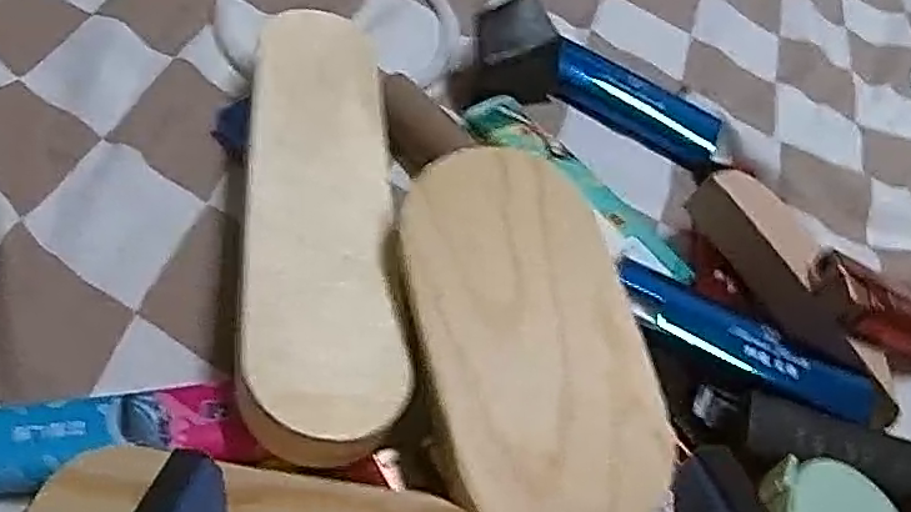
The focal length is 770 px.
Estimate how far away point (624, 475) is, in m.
0.14
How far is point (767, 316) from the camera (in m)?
0.21
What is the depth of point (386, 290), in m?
0.16
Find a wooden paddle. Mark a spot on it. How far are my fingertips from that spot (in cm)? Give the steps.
Where the fingertips would meet: pixel (441, 464), depth ≈ 13.1 cm
Wooden paddle: pixel (551, 411), depth ≈ 14.4 cm
Ahead = object depth − fingertip depth = 14.4 − 13.1 = 1.3 cm
Right of the fingertips ≈ 2.1 cm
Down from the fingertips ≈ -0.7 cm
Distance = √(ahead² + right² + down²) = √(1.3² + 2.1² + (-0.7)²) = 2.6 cm
